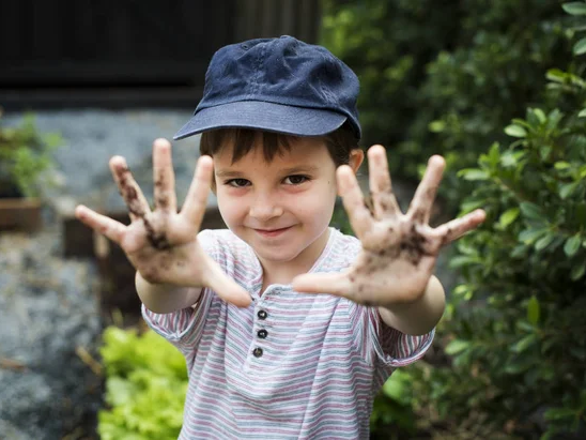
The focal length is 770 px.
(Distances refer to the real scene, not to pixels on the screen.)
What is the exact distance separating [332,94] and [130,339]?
182 centimetres

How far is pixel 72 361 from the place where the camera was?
3.50m

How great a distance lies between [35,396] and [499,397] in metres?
1.89

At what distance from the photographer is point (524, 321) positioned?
93.0 inches

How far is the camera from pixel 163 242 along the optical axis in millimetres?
1475

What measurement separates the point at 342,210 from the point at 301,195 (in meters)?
1.13

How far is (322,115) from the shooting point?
5.29ft

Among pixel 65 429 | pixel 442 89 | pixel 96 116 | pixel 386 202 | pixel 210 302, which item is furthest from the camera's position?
pixel 96 116

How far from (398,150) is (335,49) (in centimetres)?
76

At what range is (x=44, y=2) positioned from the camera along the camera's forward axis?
655 cm

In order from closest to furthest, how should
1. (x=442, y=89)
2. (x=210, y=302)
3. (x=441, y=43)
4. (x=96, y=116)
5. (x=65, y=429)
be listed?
(x=210, y=302) → (x=65, y=429) → (x=442, y=89) → (x=441, y=43) → (x=96, y=116)

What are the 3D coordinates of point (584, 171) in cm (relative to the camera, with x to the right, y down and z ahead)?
(77, -13, 206)

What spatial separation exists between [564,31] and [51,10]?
504 centimetres

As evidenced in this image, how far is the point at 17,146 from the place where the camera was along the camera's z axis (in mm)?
4763

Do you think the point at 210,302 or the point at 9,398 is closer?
the point at 210,302

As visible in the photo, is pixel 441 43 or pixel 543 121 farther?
pixel 441 43

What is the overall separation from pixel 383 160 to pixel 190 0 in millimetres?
5856

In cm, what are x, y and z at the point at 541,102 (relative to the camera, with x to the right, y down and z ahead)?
(95, -45, 296)

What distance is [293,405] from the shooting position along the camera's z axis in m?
1.74

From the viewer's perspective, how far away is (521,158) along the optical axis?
2.46 meters

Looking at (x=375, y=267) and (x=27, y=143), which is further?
(x=27, y=143)

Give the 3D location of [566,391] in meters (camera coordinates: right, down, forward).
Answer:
(0.88, 0.55, 2.48)

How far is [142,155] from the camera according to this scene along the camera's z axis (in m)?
5.47
